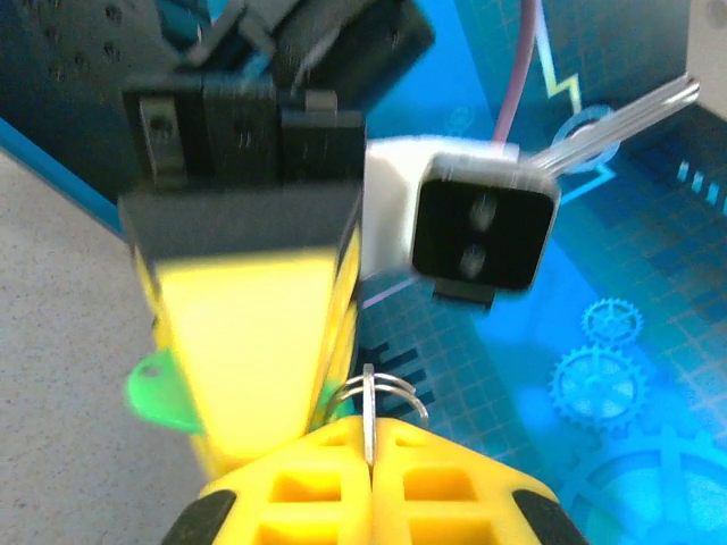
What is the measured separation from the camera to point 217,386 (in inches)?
3.02

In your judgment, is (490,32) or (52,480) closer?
(52,480)

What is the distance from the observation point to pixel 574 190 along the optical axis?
81.4cm

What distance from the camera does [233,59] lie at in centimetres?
19.2

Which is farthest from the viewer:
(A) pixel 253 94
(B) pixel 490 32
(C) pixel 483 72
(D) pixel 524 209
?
(C) pixel 483 72

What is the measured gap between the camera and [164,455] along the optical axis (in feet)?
1.810

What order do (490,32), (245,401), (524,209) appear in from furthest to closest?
(490,32), (524,209), (245,401)

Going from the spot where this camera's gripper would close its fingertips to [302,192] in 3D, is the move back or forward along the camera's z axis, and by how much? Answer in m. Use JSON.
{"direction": "forward", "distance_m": 0.017}

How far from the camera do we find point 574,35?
69.4 centimetres

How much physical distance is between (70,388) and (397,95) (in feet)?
1.954

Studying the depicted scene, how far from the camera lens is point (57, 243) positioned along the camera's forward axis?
0.560 metres

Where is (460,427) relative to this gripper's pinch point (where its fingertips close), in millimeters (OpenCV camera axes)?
(143, 193, 578)

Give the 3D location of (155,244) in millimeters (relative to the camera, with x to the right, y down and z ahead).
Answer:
(-42, -6, 88)

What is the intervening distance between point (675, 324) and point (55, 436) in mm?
770

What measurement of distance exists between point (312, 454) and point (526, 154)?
2.847 feet

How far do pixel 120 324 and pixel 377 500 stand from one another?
626 mm

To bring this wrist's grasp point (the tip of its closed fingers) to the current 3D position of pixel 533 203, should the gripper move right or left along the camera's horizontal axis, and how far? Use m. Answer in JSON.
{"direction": "right", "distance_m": 0.051}

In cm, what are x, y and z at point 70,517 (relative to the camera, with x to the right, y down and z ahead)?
(-27.9, 22.8, 41.7)

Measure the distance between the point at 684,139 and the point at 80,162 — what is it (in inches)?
39.10

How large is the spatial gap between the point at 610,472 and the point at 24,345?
69.3cm

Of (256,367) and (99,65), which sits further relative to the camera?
(99,65)

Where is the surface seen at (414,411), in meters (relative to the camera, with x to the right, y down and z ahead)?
(0.079, 0.218, 0.719)

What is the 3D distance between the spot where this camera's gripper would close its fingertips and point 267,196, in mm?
61

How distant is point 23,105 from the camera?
0.590m

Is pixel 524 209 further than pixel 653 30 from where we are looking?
No

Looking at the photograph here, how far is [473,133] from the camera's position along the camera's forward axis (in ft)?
2.564

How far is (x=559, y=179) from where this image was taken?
842 mm
